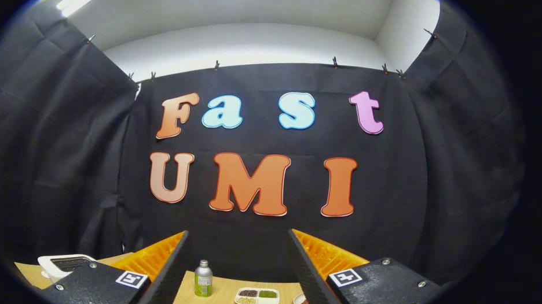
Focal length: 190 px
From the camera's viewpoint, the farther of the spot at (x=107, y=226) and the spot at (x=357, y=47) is the spot at (x=357, y=47).
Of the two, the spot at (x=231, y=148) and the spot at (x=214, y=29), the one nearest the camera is the spot at (x=231, y=148).
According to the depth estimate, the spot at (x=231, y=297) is 49cm from the camera.
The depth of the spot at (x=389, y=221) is 75cm.
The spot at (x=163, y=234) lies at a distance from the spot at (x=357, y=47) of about 272cm.
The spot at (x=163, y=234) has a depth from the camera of 87cm.
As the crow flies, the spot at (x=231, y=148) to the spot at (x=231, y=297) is 82cm.
